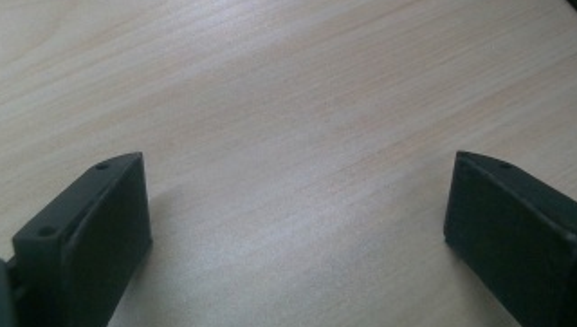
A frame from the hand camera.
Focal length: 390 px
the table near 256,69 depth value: 5.3 inches
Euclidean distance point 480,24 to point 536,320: 4.6 inches
